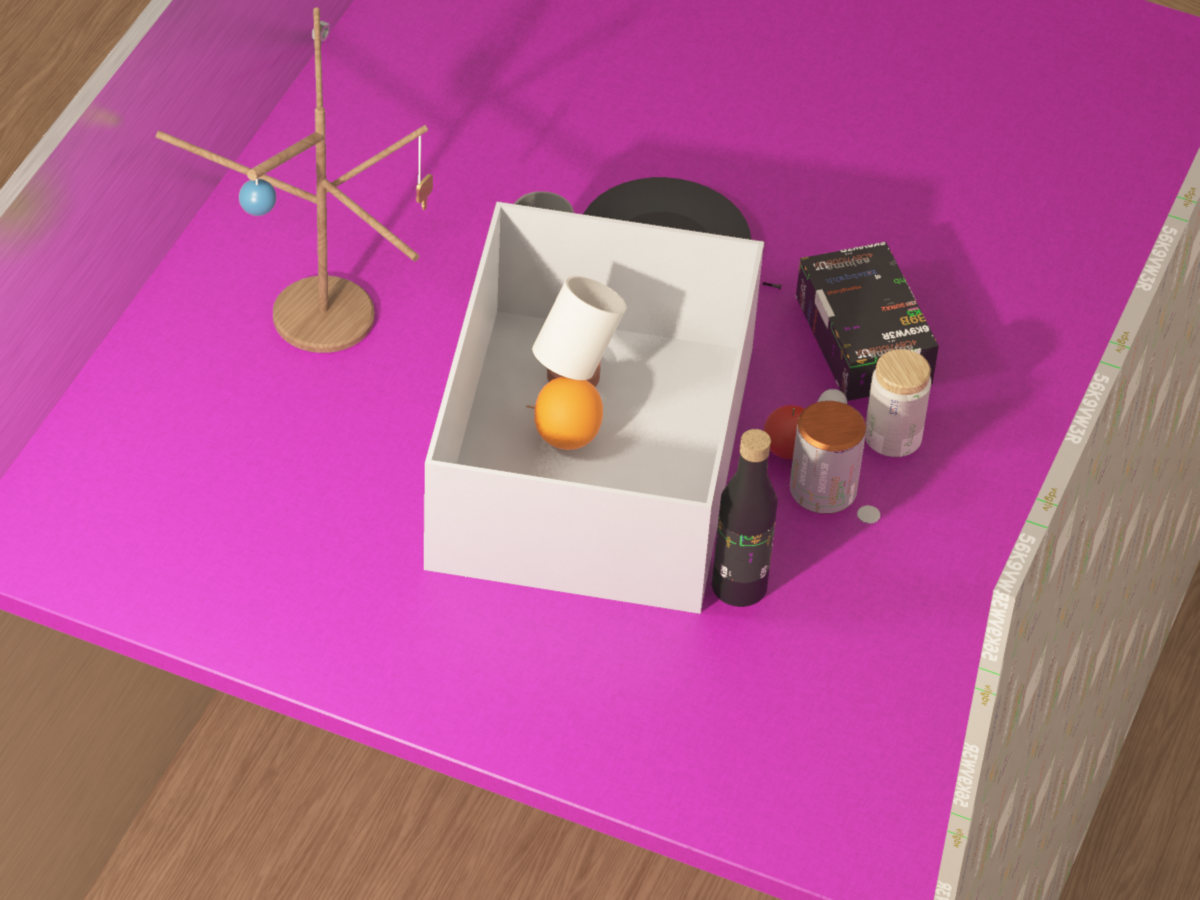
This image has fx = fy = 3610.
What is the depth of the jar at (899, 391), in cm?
415.5
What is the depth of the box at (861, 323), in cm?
412.1
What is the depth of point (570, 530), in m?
3.782
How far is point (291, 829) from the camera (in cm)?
471.3
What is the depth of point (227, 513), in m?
3.910
